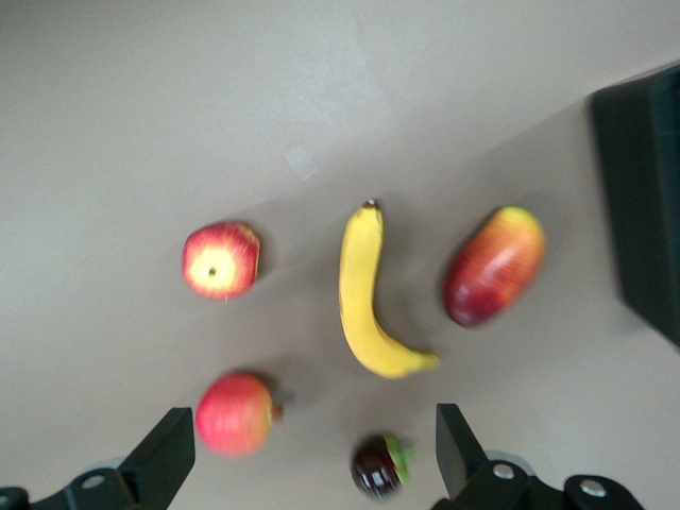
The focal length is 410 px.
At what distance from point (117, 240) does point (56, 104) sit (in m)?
0.131

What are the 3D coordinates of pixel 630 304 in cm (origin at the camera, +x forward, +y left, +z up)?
(40.8, -28.7, -4.5)

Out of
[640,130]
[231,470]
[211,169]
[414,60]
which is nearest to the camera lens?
[640,130]

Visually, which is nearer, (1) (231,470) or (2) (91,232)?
(2) (91,232)

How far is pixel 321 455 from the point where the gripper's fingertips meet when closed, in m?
0.368

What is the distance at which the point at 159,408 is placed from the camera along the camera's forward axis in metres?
0.468

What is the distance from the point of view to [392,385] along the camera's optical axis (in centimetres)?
45.9

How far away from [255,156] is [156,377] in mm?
270

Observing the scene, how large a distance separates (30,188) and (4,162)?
0.030m

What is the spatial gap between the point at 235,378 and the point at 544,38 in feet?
1.417

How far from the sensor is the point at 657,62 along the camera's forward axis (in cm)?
35.8

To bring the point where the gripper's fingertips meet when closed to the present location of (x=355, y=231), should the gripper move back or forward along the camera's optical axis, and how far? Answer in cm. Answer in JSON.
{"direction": "forward", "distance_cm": 20.8}

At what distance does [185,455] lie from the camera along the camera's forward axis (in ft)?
0.470

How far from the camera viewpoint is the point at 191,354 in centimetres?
44.6

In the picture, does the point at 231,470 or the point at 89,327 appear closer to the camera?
the point at 89,327

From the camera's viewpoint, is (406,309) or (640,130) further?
(406,309)

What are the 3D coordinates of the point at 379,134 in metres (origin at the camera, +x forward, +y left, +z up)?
(0.376, -0.033, 0.114)

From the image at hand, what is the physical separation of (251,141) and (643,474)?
0.597 m

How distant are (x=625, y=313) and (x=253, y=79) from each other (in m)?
0.442

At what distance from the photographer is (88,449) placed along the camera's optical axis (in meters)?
0.486

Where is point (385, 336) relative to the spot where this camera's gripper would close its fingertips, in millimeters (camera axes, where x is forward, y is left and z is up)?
(253, -53, -15)

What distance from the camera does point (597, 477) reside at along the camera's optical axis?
98 millimetres

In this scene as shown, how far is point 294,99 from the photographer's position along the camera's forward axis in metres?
0.367

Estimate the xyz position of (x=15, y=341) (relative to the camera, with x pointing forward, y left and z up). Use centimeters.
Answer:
(44.1, 35.4, -8.8)

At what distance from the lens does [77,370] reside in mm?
452

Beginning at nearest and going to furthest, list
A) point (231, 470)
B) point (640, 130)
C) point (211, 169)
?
point (640, 130), point (211, 169), point (231, 470)

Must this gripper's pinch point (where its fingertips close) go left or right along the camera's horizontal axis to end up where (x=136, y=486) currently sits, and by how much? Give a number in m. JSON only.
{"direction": "left", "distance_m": 0.046}
